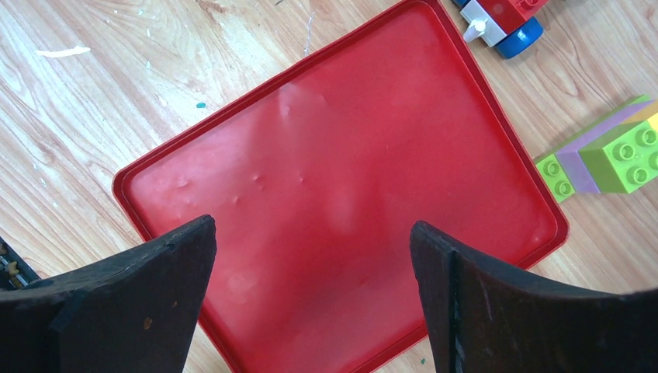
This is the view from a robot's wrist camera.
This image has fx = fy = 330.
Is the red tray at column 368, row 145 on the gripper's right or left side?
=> right
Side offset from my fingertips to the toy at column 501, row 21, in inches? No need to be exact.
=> 4 right
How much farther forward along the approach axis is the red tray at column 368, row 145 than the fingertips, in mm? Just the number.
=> 85
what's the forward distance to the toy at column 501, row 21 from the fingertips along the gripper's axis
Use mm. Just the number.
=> 125
